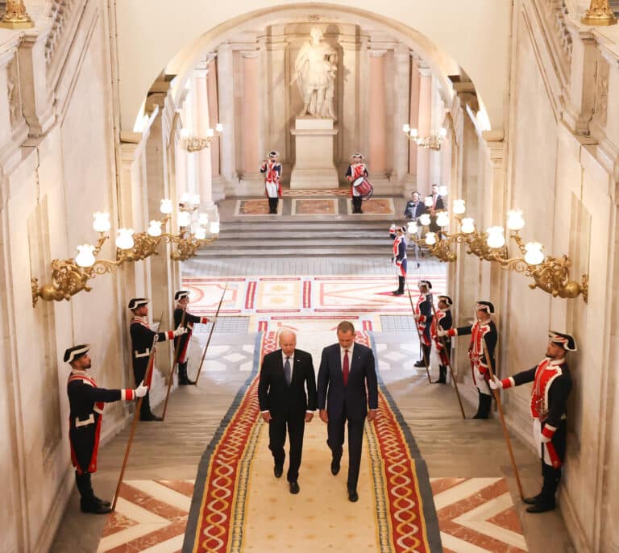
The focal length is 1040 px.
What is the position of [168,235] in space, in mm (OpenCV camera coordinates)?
(-1492, -432, 11000)

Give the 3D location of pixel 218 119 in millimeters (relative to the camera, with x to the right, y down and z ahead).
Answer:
(-2153, -3689, 24406)

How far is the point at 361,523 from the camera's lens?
770 cm

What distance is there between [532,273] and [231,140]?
17243mm

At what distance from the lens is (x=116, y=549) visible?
24.6 feet

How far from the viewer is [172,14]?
432 inches

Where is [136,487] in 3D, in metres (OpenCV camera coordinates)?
(-1.41, 1.72, 8.45)

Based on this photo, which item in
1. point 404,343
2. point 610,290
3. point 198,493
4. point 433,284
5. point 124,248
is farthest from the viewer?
point 433,284

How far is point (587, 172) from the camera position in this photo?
7504 mm

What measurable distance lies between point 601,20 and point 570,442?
10.6ft

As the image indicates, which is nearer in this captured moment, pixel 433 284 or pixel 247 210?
pixel 433 284

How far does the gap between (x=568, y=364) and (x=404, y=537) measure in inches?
77.3

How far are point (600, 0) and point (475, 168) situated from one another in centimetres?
532

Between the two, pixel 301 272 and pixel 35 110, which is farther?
pixel 301 272

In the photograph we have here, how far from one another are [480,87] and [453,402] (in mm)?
3771

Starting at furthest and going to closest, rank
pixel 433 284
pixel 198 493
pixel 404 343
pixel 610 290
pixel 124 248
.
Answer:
pixel 433 284
pixel 404 343
pixel 124 248
pixel 198 493
pixel 610 290

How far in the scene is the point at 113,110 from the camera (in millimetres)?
10859

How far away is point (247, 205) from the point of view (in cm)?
2353

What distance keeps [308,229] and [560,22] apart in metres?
13.1

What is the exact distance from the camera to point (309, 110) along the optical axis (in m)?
24.3

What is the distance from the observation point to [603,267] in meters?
7.05

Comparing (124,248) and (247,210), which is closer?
(124,248)

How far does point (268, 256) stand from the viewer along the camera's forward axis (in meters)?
20.7
